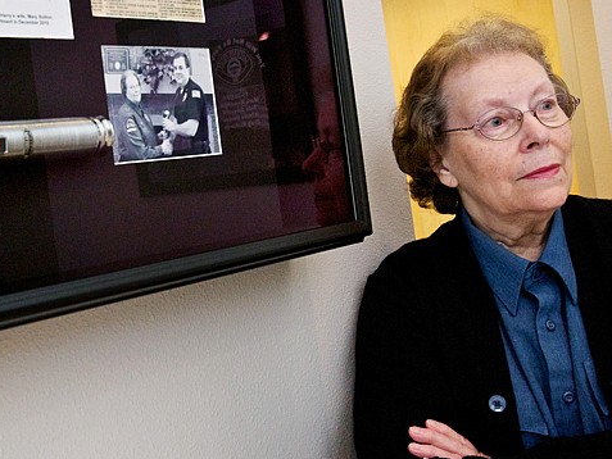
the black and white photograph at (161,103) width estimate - 115 mm
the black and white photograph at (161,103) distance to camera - 1132 mm
